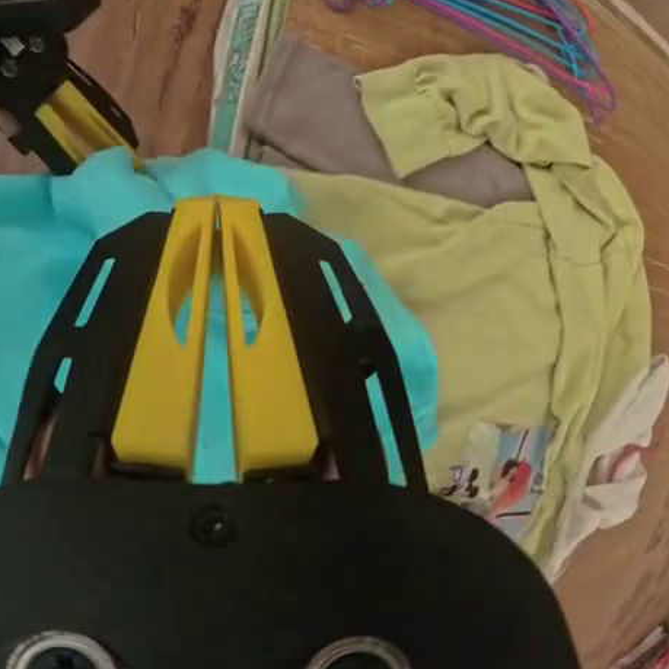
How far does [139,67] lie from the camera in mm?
790

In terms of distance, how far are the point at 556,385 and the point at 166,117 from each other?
38.60 inches

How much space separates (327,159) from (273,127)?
0.06 m

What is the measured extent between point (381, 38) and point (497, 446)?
0.50 meters

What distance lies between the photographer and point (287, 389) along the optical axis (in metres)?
0.07

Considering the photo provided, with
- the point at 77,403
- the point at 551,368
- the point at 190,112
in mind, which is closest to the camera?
the point at 77,403

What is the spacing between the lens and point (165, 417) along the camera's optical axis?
66mm

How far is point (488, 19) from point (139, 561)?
635 mm

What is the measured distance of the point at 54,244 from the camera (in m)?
0.26

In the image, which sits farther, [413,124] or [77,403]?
[413,124]

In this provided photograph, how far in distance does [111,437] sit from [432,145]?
0.43m

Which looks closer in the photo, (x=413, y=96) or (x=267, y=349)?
(x=267, y=349)

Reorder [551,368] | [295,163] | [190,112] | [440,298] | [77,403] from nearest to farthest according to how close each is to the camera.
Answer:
[77,403]
[295,163]
[440,298]
[551,368]
[190,112]

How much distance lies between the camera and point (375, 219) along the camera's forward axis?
38.2 cm

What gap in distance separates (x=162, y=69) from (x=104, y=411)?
108.4cm

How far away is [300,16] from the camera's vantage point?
1.144 ft

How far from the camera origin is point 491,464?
20.09 inches

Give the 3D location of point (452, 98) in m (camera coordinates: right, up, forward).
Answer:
(0.145, 0.243, 0.400)

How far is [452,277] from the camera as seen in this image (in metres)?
0.43

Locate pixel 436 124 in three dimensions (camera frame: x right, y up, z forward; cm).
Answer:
(12.0, 21.1, 40.0)

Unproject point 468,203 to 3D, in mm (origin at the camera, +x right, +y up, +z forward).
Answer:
(157, 136, 446)

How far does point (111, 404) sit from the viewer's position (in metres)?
0.06

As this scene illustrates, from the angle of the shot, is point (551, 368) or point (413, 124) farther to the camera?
point (551, 368)
